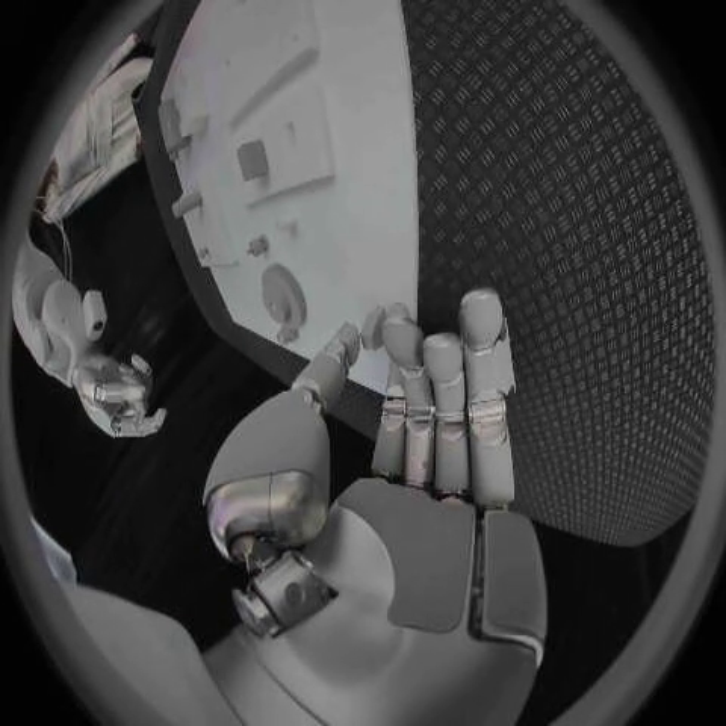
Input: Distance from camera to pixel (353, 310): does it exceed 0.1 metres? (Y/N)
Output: Y
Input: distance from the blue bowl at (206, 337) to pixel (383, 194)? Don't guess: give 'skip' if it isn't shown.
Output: skip
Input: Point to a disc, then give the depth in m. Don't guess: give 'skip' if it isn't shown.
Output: (282, 292), 0.192 metres
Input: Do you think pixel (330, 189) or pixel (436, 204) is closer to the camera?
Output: Pixel (436, 204) is nearer.
